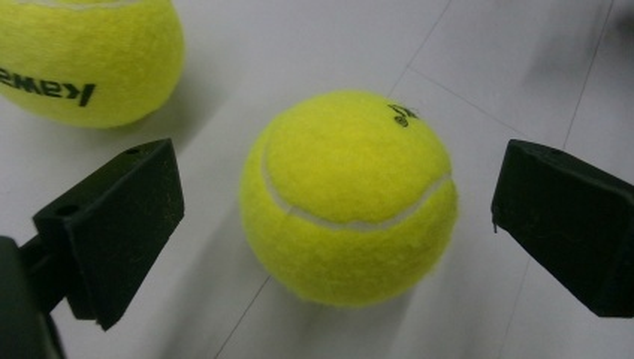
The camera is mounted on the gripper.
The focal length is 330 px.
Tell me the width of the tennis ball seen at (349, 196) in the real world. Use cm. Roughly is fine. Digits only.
6
